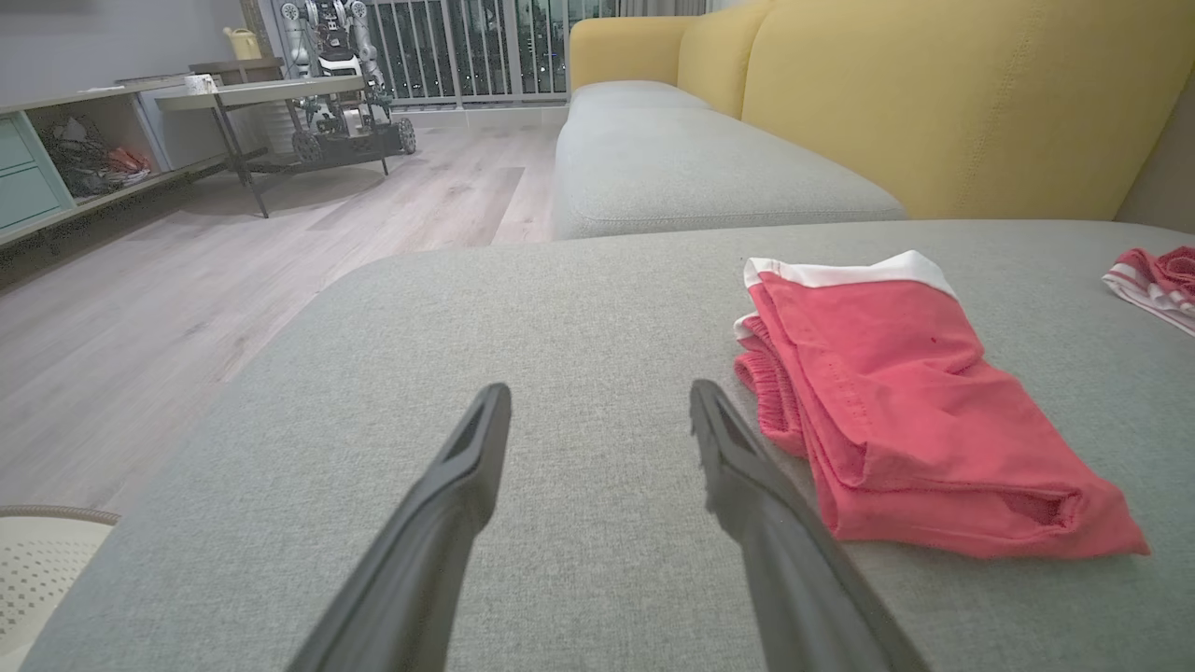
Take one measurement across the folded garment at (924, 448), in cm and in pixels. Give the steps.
Physical size ≈ 17.2 cm
Endpoints: (769, 259), (1012, 556)
Size in the image = √((1012 - 769)² + (556 - 259)²) = 384 px
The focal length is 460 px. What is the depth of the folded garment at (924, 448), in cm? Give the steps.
Distance = focal length · physical size / size in the image = 460 · 17.2 / 384 = 20.6 cm
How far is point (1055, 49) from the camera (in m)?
0.552
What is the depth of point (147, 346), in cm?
105.8
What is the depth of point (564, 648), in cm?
17.2
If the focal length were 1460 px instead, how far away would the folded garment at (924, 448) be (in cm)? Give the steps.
Distance = focal length · physical size / size in the image = 1460 · 17.2 / 384 = 65.4 cm
